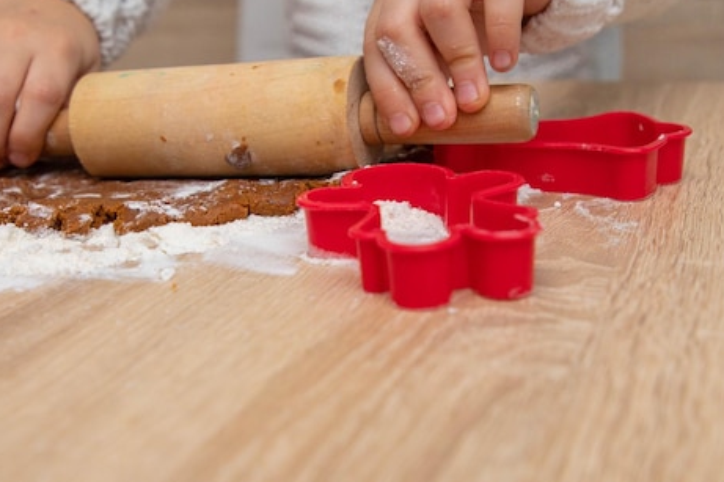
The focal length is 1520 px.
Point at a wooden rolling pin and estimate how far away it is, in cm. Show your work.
Location: (252, 123)
Edges: (54, 123), (534, 113)
Span in the image = sqrt((534 - 54)^2 + (123 - 113)^2) = 480 px
Physical span: about 19.1 cm
Distance = focal length * physical span / span in the image = 1520 * 19.1 / 480 = 60.5 cm
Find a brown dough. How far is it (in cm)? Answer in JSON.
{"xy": [69, 187], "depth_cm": 62.2}
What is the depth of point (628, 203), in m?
0.56
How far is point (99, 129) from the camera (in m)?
0.62
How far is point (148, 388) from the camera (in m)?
0.43
